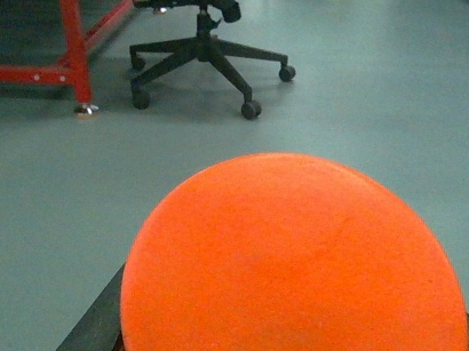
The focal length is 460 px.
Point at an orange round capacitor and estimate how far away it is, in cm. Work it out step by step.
Position in the image: (295, 292)
Opposite edges: (121, 288), (460, 288)
Size in pixels = 460 - 121 = 339 px
Actual size ~ 4.8 cm
Distance = focal length * actual size / size in pixels = 460 * 4.8 / 339 = 6.5 cm
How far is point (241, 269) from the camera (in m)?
0.063
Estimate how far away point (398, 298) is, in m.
0.062
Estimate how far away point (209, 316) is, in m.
0.061
